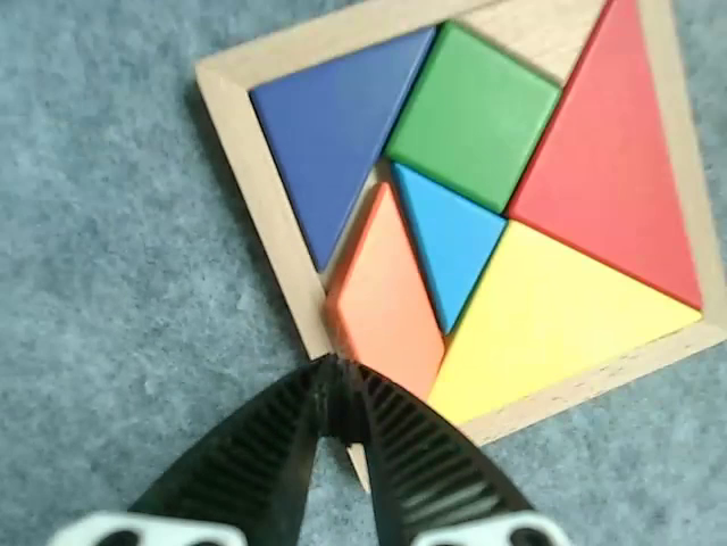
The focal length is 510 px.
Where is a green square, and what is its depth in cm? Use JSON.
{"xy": [471, 114], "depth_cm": 13.1}
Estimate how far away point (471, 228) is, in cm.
13.6
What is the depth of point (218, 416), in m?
0.142
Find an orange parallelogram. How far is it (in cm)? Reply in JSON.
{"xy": [381, 300], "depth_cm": 13.5}
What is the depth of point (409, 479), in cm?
8.7
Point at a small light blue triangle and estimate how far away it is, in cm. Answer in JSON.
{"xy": [449, 233], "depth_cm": 13.5}
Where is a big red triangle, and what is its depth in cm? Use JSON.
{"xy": [608, 171], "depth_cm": 14.0}
